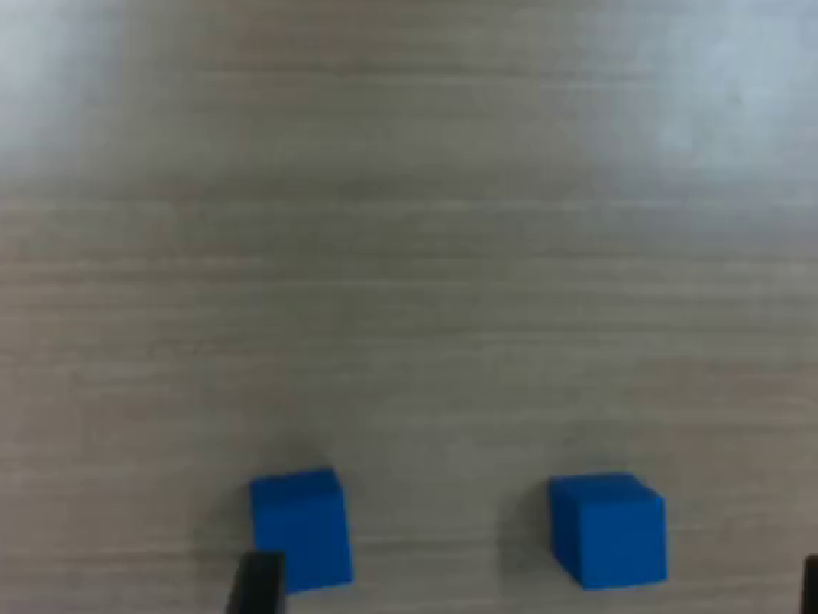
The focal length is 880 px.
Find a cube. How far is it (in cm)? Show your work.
Pixel: (607, 516)
Endpoints: (552, 534), (665, 528)
Span in the image = sqrt((665 - 552)^2 + (534 - 528)^2) = 113 px
Real span ≈ 3.3 cm
Depth = focal length * real span / span in the image = 880 * 3.3 / 113 = 25.7 cm
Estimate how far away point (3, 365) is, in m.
0.252
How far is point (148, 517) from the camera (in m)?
0.260
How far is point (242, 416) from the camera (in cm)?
26.2
